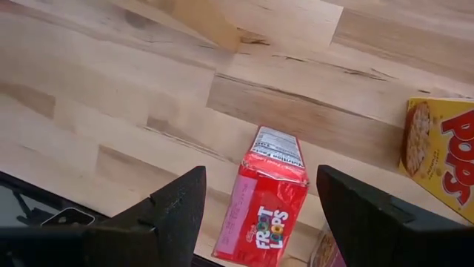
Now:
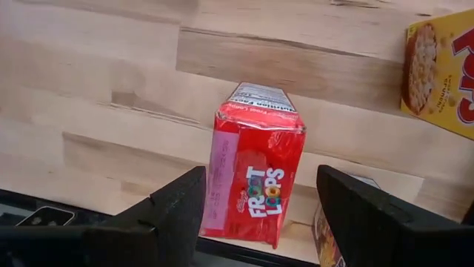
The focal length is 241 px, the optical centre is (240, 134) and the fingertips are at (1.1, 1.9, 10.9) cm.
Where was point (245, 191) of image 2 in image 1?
[255, 225]
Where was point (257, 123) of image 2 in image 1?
[271, 173]
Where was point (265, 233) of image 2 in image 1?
[266, 263]
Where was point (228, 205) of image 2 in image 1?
[239, 235]
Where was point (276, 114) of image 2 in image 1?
[287, 167]
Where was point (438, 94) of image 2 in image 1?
[428, 163]
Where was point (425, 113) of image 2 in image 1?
[418, 177]
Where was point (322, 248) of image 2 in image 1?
out of view
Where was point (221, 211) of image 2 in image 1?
[232, 239]
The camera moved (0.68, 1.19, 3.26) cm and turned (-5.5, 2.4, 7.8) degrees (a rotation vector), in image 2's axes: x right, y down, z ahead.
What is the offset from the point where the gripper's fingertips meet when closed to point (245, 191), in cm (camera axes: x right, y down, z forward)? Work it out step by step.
Same point in image 1: (255, 225)
Lens distortion: small
Corrected for the turn = (255, 225) rotated by (5.5, -2.4, -7.8) degrees = (255, 197)
Shift in x = 255 - 245 = 10 px
Pixels from centre = 255 - 240 = 15 px
Depth = (focal length * move right - pixels from centre * move ahead) / shift = (241 * 0.68 - 15 * 3.26) / 10 = (163.88 - 48.9) / 10 = 114.98 / 10 = 11.5 cm
Right of the camera = (x - centre x) * depth / focal length = (245 - 240) * 11.5 / 241 = 0.2 cm
Down from the camera = (y - centre y) * depth / focal length = (191 - 134) * 11.5 / 241 = 2.7 cm
From the fingertips = (right, down, depth) - fingertips = (0.2, 2.7, 11.5) - (1.1, 1.9, 10.9) = (-0.9, 0.8, 0.6) cm
Between the fingers? maybe
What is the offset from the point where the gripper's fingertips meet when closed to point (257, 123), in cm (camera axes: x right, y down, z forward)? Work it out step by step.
Same point in image 1: (271, 173)
Lens distortion: small
Corrected for the turn = (271, 173) rotated by (5.5, -2.4, -7.8) degrees = (264, 146)
Shift in y = 146 - 123 = 23 px
Pixels from centre = 146 - 134 = 12 px
Depth = (focal length * move down - pixels from centre * move ahead) / shift = (241 * 1.19 - 12 * 3.26) / 23 = (286.79 - 39.12) / 23 = 247.67 / 23 = 10.8 cm
Right of the camera = (x - centre x) * depth / focal length = (257 - 240) * 10.8 / 241 = 0.8 cm
Down from the camera = (y - centre y) * depth / focal length = (123 - 134) * 10.8 / 241 = -0.5 cm
From the fingertips = (right, down, depth) - fingertips = (0.8, -0.5, 10.8) - (1.1, 1.9, 10.9) = (-0.3, -2.4, -0.1) cm
Between the fingers? no
